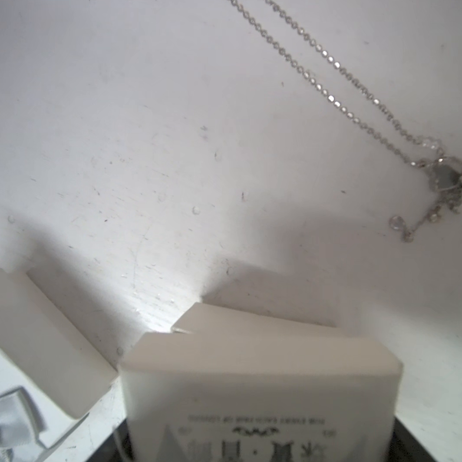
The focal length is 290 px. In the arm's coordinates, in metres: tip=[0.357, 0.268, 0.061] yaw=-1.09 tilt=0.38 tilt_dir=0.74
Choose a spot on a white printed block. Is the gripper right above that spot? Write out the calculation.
White printed block: pixel (261, 399)
Going straight down, the gripper lands at: (263, 418)
Error right in the image ≈ 0.001 m
Error up in the image ≈ 0.020 m
Image right, in the arm's axes = (cos(yaw), sin(yaw)) = (cos(-1.09), sin(-1.09)) = (0.462, -0.887)
Image up, in the arm's axes = (-sin(yaw), cos(yaw)) = (0.887, 0.462)
Move = error right * image right + error up * image up = 0.001 * (0.462, -0.887) + 0.020 * (0.887, 0.462) = (0.018, 0.008) m
New position = tip + move = (0.357, 0.268) + (0.018, 0.008) = (0.375, 0.276) m
Length of the move = sqrt(0.018^2 + 0.008^2) = 0.01970 m
Lined up (within 0.02 m)? 0.01970 < 0.02, so yes
